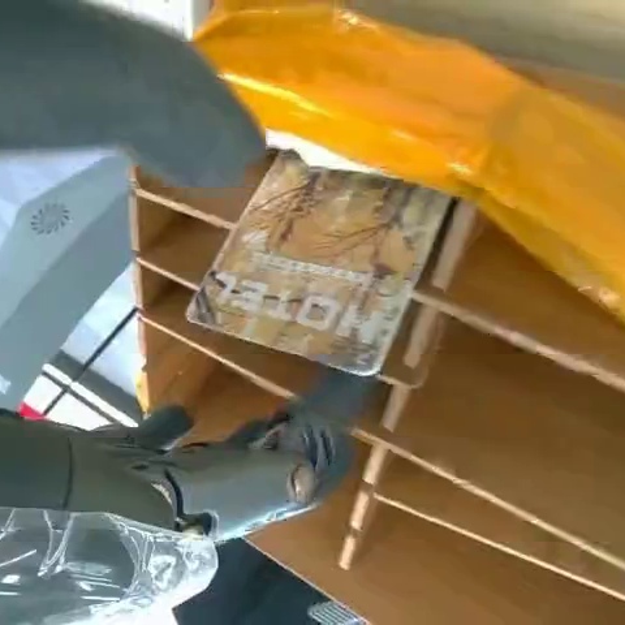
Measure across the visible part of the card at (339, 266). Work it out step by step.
True size ≈ 5.1 cm
Edges: (236, 225), (410, 295)
Size in the image = √((410 − 236)² + (295 − 225)²) = 188 px
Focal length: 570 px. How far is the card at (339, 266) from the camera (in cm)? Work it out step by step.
Depth = focal length × true size ÷ size in the image = 570 × 5.1 ÷ 188 = 15.5 cm
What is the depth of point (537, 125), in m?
0.129
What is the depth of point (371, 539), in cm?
22.4
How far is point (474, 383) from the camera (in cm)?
17.6
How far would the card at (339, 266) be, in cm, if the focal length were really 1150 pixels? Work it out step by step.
Depth = focal length × true size ÷ size in the image = 1150 × 5.1 ÷ 188 = 31.2 cm
